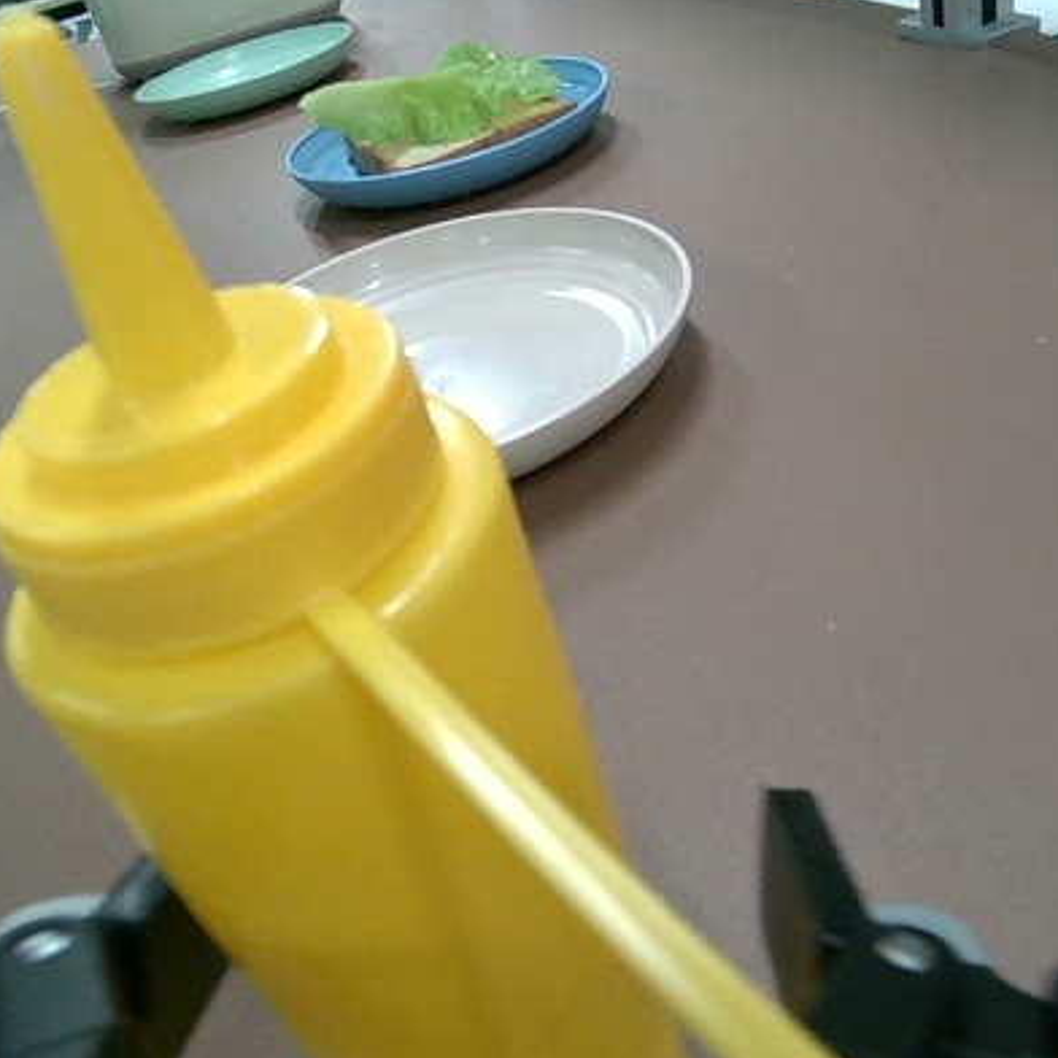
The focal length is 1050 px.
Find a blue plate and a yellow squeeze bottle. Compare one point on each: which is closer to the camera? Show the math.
Blue plate: at (336, 184), depth ~ 56.0 cm
Yellow squeeze bottle: at (233, 465), depth ~ 8.0 cm
Comparison: 8.0 < 56.0
Closer to the camera: yellow squeeze bottle
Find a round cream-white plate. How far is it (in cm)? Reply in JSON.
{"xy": [538, 317], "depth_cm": 41.7}
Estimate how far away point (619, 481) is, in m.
0.33
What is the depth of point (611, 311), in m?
0.41
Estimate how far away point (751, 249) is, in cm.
44.1
